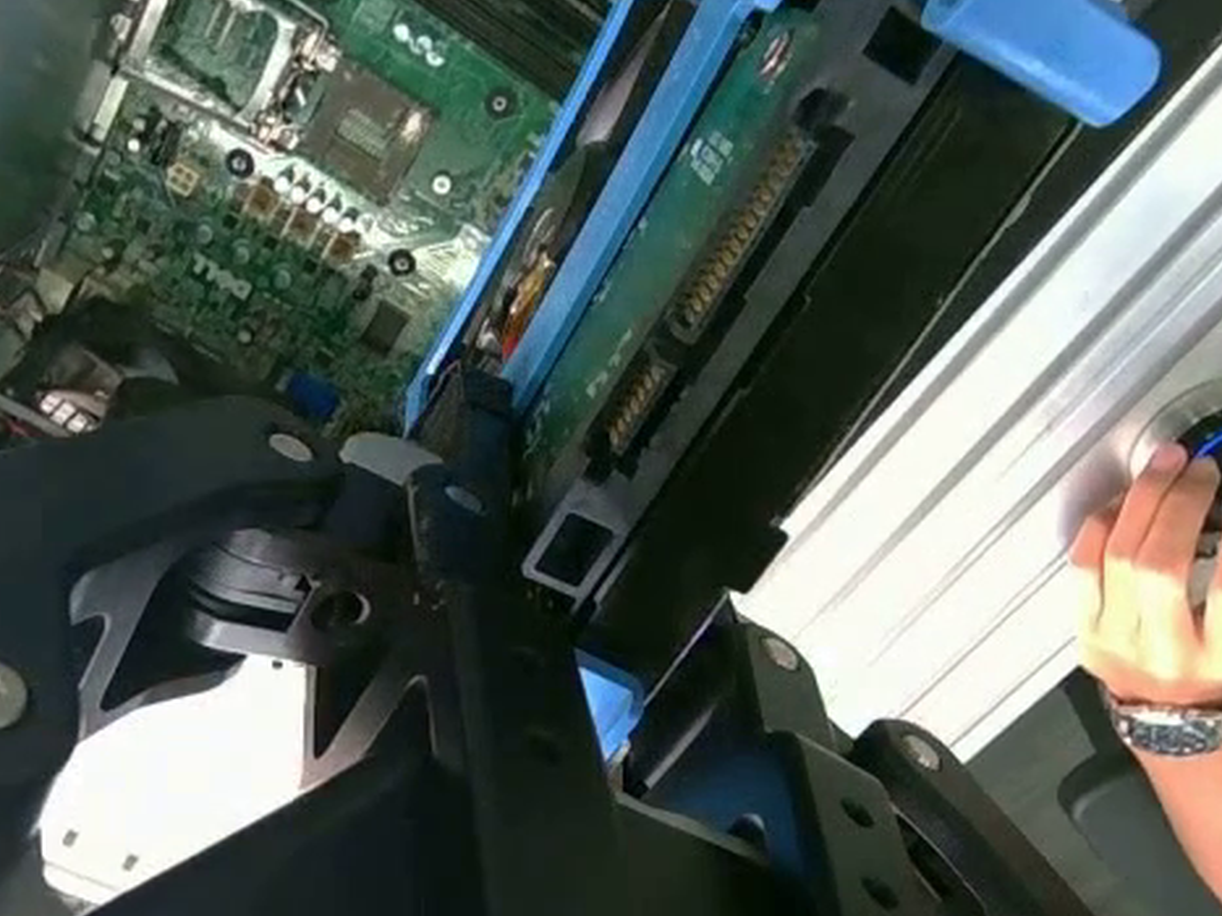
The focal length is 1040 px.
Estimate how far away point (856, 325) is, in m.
0.109
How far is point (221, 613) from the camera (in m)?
0.106
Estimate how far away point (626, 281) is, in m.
0.132
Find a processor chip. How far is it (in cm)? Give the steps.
Location: (365, 134)
Edges: (335, 177), (392, 86)
Size in pixels = √((392 - 335)² + (177 - 86)²) = 107 px
Real size ≈ 4.1 cm
Distance = focal length · real size / size in pixels = 1040 · 4.1 / 107 = 39.9 cm
